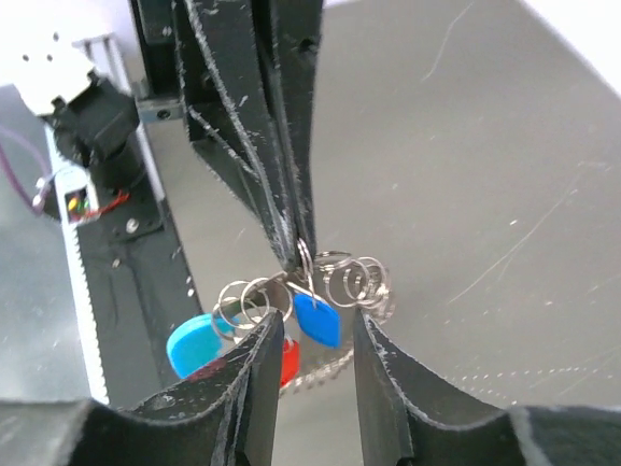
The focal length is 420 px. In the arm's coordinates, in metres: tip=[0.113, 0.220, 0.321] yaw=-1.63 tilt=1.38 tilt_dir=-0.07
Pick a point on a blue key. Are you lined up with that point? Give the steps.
Blue key: pixel (319, 322)
Going straight down, the gripper lands at: (313, 432)
Gap right in the image ≈ 0.001 m
Gap up in the image ≈ 0.014 m
Image right, in the arm's axes = (cos(yaw), sin(yaw)) = (cos(-1.63), sin(-1.63)) = (-0.059, -0.998)
Image up, in the arm's axes = (-sin(yaw), cos(yaw)) = (0.998, -0.059)
Move = gap right * image right + gap up * image up = 0.001 * (-0.059, -0.998) + 0.014 * (0.998, -0.059) = (0.014, -0.002) m
Goal = tip + move = (0.113, 0.220) + (0.014, -0.002) = (0.127, 0.218) m
Distance to move = sqrt(0.014^2 + (-0.002)^2) = 0.014 m
Lined up (within 0.02 m)? 0.014 < 0.02, so yes
